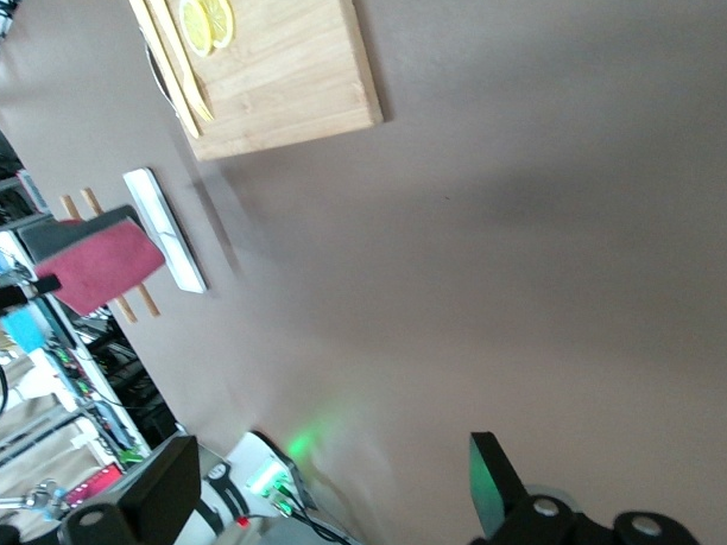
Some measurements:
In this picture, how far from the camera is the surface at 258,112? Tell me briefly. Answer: That's 498 millimetres.
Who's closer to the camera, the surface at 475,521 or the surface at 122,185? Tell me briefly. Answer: The surface at 475,521, by the look of it.
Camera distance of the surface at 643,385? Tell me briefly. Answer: Depth: 369 millimetres.
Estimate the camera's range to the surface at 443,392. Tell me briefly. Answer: That's 541 millimetres.
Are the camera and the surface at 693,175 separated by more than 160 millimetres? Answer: Yes
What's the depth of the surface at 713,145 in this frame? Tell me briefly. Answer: 267 millimetres, roughly.
